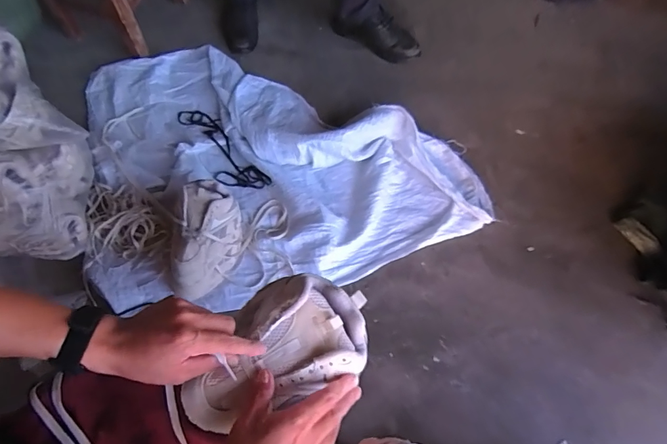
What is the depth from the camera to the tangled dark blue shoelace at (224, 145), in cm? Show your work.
Edge pixels: (183, 110), (256, 188)
Physical size parallel to the image plane ≈ 27.4 cm
Size in the image = sqrt((256 - 183)^2 + (188 - 110)^2) = 107 px
Focal length ≈ 410 px
Distance = focal length * physical size / size in the image = 410 * 27.4 / 107 = 105.0 cm
